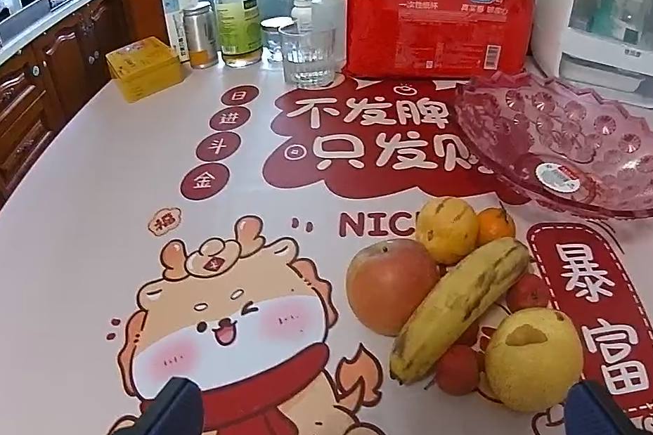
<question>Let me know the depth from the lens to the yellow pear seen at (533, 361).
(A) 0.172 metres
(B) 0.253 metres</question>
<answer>B</answer>
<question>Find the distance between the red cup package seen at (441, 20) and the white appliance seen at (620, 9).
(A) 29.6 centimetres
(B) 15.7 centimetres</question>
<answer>A</answer>
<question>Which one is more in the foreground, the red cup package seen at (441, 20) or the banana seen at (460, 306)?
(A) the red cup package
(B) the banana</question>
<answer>B</answer>
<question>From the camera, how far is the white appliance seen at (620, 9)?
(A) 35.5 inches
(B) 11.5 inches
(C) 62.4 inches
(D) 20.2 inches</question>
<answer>D</answer>
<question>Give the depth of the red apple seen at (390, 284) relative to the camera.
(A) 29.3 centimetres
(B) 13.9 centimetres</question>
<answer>A</answer>
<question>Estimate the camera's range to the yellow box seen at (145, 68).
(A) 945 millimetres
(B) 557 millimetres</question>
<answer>B</answer>
